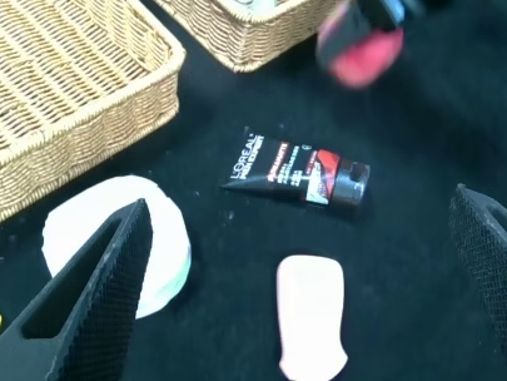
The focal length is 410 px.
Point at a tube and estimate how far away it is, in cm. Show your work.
Position in the image: (296, 172)
Endpoints: (238, 158), (364, 193)
Size in the image = √((364 - 238)² + (193 - 158)²) = 131 px
True size ≈ 11.9 cm
Distance from the camera = focal length · true size / size in the image = 410 · 11.9 / 131 = 37.2 cm
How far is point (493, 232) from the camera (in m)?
0.097
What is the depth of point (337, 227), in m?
0.379
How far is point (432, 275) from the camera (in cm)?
38.0
